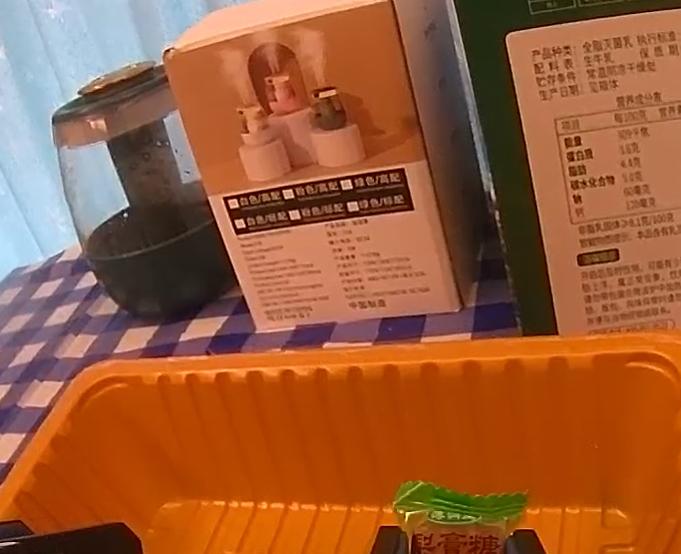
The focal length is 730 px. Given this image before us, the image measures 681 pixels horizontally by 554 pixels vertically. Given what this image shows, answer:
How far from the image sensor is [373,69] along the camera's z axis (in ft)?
1.199

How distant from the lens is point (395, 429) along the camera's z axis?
0.282 meters

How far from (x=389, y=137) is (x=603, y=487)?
0.207 m

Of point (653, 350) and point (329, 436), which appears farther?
point (329, 436)

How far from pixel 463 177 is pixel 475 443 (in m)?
0.196

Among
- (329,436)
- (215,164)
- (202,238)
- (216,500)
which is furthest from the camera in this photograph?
(202,238)

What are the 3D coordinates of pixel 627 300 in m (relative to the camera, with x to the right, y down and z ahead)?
(0.125, 0.009, 0.310)

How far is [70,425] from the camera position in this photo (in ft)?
1.027

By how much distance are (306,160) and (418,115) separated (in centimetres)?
6.6

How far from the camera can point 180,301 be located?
1.670ft

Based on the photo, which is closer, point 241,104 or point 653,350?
point 653,350

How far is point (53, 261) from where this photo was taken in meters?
0.707

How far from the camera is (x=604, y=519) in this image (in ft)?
0.845

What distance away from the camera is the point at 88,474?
312mm

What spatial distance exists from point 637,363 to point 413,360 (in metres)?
0.081

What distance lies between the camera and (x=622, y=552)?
0.243 m

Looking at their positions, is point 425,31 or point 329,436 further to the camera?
point 425,31

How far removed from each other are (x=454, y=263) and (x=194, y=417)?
0.564 feet

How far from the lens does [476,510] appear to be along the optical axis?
0.144 metres

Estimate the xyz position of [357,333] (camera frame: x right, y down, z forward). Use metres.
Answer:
(0.010, 0.033, 0.434)

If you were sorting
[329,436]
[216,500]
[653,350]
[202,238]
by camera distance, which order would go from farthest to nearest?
[202,238]
[216,500]
[329,436]
[653,350]

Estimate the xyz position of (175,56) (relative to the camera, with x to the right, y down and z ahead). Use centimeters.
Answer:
(-9.3, -12.2, 39.4)

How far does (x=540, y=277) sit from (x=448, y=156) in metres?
0.116
